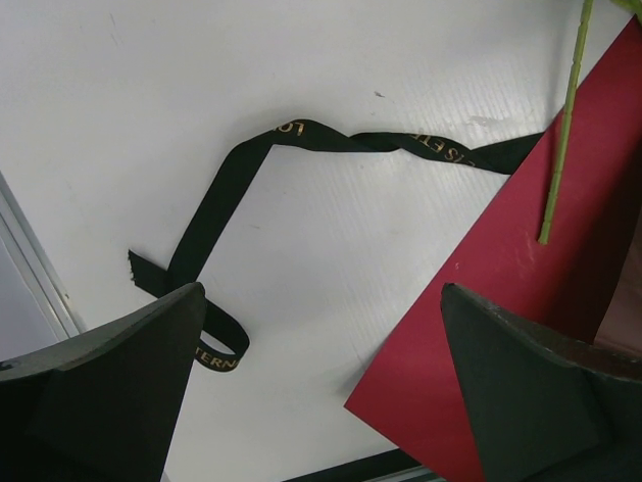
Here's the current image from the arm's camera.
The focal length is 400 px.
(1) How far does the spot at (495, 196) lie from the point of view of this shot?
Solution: 28.5 centimetres
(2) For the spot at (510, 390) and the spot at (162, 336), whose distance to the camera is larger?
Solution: The spot at (162, 336)
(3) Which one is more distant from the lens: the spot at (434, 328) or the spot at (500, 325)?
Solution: The spot at (434, 328)
